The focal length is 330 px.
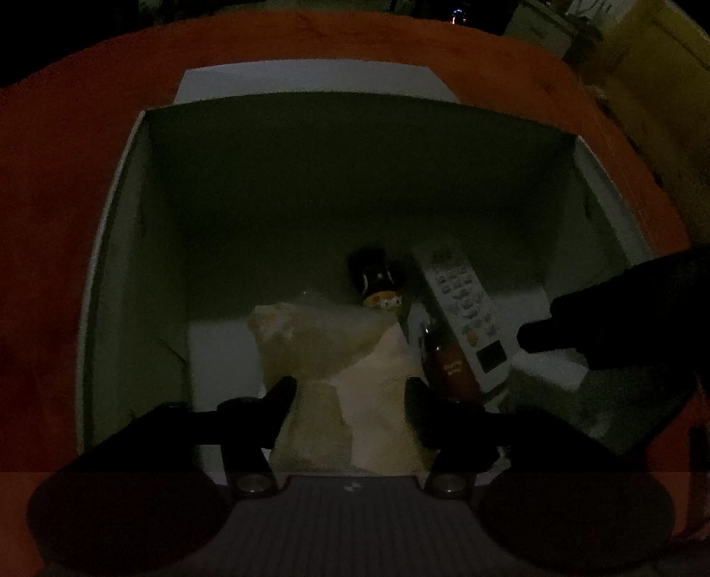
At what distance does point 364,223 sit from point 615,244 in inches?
8.25

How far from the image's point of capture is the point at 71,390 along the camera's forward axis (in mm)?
191

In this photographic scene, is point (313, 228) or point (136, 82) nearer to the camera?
point (313, 228)

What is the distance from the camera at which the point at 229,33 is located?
438 mm

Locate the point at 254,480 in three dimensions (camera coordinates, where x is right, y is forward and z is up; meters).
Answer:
(-0.018, 0.059, -0.035)

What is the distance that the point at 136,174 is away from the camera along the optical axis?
0.14 meters

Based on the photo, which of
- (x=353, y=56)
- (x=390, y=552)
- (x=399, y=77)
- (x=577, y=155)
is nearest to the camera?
(x=390, y=552)

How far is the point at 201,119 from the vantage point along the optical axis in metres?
0.16

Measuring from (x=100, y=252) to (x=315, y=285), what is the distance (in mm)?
159

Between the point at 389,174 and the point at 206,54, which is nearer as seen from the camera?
the point at 389,174

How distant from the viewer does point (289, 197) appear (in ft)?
0.77

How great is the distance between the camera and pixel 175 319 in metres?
0.20

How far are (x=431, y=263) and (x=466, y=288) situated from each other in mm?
32

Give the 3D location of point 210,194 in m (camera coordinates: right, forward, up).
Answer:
(-0.096, 0.214, 0.080)

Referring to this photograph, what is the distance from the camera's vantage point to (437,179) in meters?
0.25

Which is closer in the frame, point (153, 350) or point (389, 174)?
point (153, 350)

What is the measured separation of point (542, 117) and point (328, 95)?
496 mm

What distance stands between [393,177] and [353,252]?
67 mm

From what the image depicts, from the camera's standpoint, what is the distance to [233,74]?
1.022ft

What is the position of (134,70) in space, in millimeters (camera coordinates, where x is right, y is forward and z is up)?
(-357, 368, 398)

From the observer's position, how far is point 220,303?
9.14 inches

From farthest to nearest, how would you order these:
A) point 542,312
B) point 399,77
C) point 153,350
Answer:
point 399,77, point 542,312, point 153,350

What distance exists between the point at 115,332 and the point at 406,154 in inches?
8.35
